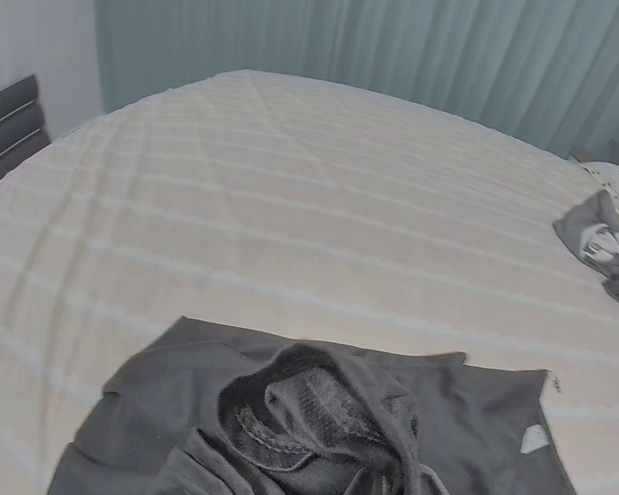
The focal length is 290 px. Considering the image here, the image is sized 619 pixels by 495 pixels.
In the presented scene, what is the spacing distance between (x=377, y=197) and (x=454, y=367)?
298mm

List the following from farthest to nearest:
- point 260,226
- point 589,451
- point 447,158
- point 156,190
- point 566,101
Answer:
point 566,101
point 447,158
point 156,190
point 260,226
point 589,451

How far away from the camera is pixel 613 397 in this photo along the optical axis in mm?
184

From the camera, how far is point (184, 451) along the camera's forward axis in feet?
0.529

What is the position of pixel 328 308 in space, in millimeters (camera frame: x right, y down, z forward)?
(17, 58, 282)

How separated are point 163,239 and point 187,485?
0.274 meters

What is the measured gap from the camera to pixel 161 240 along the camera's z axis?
0.354 meters

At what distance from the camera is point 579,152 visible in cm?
114.9

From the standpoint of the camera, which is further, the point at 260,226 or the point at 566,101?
the point at 566,101

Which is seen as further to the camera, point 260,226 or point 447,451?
point 260,226

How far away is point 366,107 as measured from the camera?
0.904m

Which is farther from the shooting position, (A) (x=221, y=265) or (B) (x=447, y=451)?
(A) (x=221, y=265)

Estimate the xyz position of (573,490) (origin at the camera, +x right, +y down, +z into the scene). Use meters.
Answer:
(0.212, 0.198, 0.121)

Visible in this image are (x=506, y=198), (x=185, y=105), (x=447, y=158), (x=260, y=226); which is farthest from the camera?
(x=185, y=105)

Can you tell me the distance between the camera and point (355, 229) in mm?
384

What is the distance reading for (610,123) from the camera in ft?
3.350

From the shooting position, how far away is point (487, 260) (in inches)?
13.98

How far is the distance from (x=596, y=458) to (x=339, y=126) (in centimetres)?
77.8

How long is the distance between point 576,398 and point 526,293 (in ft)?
0.501

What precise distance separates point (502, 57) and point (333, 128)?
3.661ft

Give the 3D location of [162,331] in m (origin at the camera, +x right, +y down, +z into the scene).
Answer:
(-0.136, 0.069, 0.258)

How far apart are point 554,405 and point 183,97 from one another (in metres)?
1.115

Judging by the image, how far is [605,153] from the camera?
1103mm
